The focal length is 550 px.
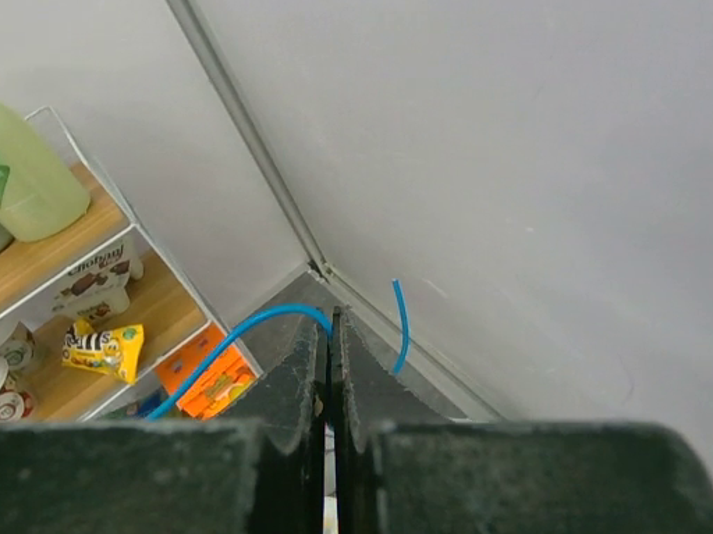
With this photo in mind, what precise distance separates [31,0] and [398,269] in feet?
1.792

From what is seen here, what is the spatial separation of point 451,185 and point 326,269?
575 mm

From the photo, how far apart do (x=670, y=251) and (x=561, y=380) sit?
256mm

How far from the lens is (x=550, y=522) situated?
3.1cm

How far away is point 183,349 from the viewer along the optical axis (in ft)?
2.433

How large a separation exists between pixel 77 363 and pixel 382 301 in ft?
1.519

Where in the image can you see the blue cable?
[216,352]

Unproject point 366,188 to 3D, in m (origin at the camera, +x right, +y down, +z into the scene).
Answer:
(0.011, -0.090, 0.619)

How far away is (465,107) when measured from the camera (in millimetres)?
371

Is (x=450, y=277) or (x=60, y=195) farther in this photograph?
(x=450, y=277)

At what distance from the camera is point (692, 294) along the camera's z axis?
1.037 ft

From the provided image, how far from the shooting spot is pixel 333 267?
1.012 m

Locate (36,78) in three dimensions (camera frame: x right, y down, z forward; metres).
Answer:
(-0.396, -0.234, 0.649)

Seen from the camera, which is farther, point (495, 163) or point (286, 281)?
point (286, 281)

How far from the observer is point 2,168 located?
1.533 ft

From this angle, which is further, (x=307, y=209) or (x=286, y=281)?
(x=286, y=281)

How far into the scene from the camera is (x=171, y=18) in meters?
0.697

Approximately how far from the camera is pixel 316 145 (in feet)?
2.175
